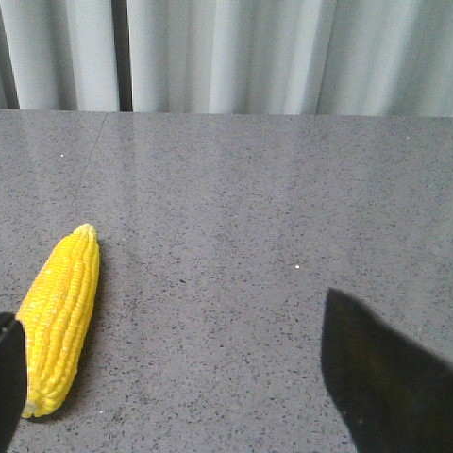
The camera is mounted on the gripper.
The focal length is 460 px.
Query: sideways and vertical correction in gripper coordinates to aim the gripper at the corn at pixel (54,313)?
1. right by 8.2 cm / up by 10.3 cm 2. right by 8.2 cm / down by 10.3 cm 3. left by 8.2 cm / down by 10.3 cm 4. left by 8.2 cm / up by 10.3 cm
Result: 3
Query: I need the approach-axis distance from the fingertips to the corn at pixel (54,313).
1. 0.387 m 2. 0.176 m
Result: 2
